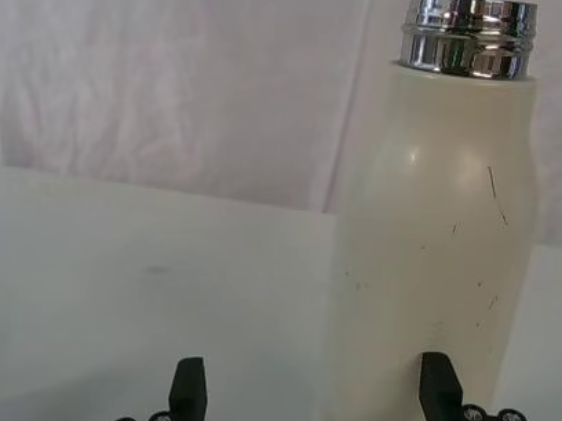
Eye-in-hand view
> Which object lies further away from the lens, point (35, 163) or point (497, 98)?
Point (35, 163)
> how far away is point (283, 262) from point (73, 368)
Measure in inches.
7.7 in
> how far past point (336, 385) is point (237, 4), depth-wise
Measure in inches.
14.5 in
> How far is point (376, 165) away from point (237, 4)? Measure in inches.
17.9 in
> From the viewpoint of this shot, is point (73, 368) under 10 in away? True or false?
False
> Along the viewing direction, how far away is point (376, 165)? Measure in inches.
6.7 in
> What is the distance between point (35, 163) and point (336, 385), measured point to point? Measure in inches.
24.4 in
